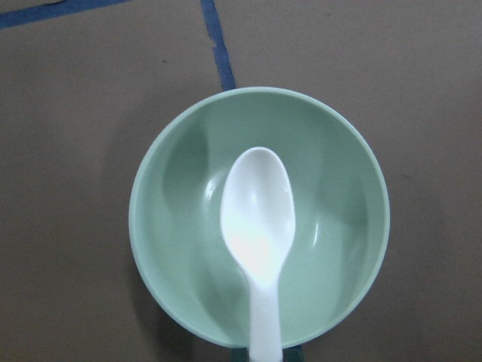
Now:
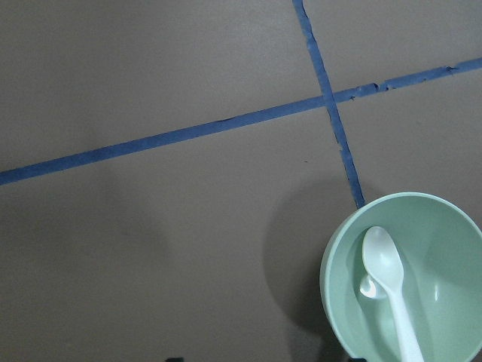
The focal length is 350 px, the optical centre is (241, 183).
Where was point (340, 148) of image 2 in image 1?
[213, 44]
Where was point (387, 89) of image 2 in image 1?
out of view
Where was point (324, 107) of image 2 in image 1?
out of view
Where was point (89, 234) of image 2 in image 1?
out of view
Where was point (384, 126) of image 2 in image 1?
[276, 17]
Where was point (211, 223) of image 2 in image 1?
[33, 137]
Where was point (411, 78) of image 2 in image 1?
out of view
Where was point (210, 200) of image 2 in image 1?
[33, 108]
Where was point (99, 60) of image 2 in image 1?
out of view
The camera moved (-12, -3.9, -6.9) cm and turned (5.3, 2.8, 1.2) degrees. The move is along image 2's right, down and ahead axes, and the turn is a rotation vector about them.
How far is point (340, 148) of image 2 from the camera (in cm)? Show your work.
Same point in image 1: (213, 44)
Lens distortion: small
Without the rotation = (213, 44) rotated by (-5.3, -2.8, -1.2) degrees = (194, 80)
Shift in x = 194 - 340 = -146 px
Pixels from centre = 194 - 241 = -47 px
Depth = (focal length × move right - pixels from centre × move ahead) / shift = (350 × (-12) - (-47) × (-6.9)) / (-146) = (-4200 - 324.3) / (-146) = -4524.3 / (-146) = 31.0 cm
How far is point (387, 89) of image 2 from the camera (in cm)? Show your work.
Same point in image 1: out of view, so can't triangulate
Depth by eye ≈ 32.2 cm
